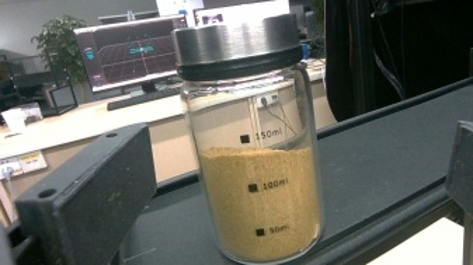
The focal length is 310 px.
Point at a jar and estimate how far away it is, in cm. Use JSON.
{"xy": [246, 93], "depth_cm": 11.1}
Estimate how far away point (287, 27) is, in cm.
11.7
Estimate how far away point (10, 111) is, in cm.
145.4
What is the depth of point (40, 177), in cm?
133.8
